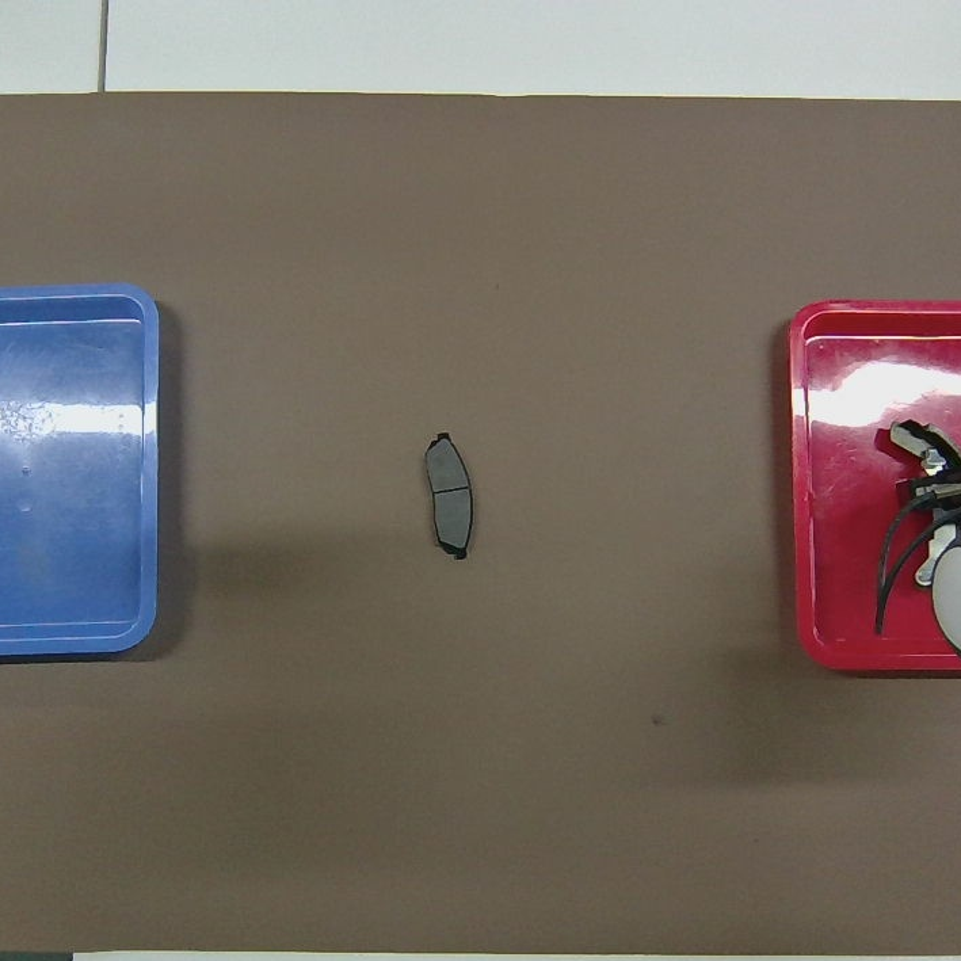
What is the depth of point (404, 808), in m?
0.824
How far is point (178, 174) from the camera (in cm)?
89.4
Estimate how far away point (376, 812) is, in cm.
82.4
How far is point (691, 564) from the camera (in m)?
0.849
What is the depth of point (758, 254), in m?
0.882
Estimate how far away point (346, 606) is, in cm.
84.9
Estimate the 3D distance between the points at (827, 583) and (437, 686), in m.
0.365
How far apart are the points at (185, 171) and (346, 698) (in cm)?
52.4
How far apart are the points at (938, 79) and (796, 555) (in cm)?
49.3
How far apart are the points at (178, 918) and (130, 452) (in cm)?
41.7
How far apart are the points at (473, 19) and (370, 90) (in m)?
0.126
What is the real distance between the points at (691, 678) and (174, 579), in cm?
47.9
